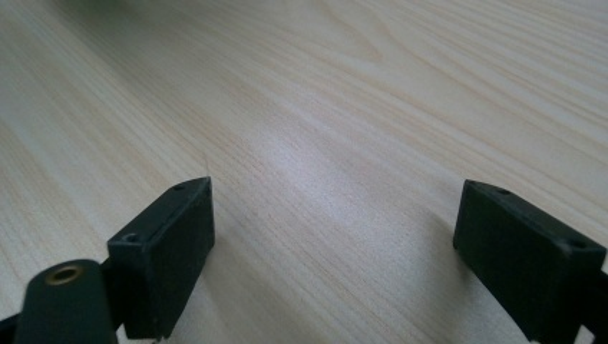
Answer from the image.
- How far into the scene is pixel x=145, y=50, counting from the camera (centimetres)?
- 14.9 centimetres.
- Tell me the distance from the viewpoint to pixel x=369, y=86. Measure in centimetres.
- 13.7 centimetres.
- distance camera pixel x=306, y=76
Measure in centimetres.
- 14.0 centimetres.
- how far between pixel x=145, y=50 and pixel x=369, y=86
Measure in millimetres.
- 108 millimetres.
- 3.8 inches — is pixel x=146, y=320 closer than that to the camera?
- Yes.
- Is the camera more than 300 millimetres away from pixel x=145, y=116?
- No.
